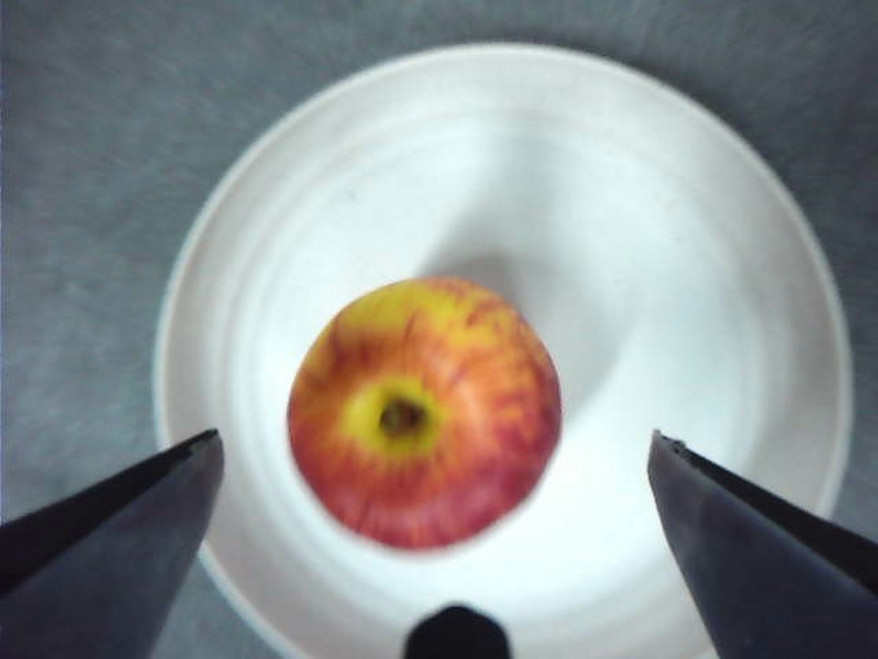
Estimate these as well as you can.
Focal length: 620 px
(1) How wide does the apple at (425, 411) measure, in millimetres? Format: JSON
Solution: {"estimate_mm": 66}
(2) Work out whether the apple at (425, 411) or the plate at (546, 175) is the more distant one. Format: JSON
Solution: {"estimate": "plate"}
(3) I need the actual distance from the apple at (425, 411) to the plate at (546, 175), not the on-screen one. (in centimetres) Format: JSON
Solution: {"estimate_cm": 9.6}
